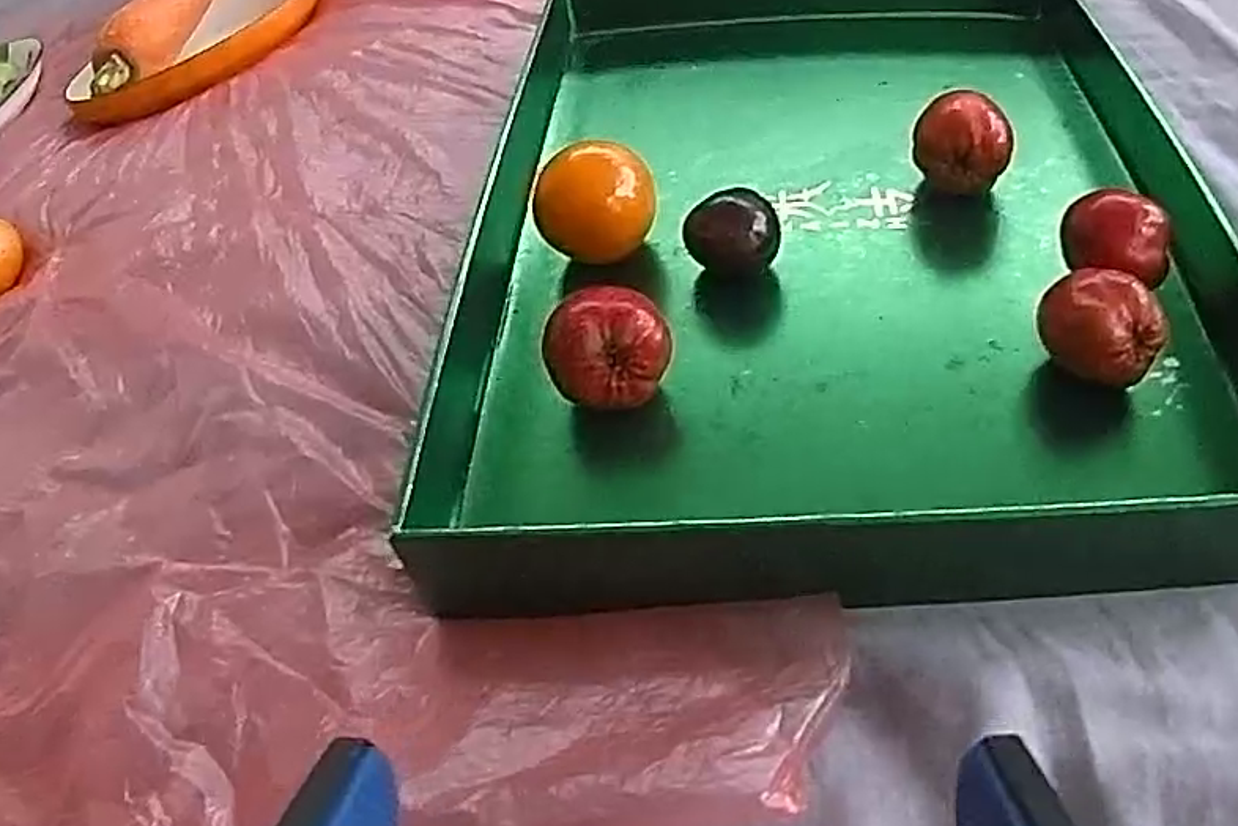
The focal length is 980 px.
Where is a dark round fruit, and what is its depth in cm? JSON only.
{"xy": [734, 230], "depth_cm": 27.2}
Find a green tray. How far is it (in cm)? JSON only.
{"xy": [865, 429], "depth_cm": 24.6}
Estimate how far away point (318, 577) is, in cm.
23.2
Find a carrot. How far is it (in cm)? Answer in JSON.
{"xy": [148, 30], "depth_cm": 45.4}
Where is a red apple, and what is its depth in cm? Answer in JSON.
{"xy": [604, 344], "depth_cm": 24.1}
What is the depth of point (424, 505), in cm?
22.1
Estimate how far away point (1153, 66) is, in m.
0.34
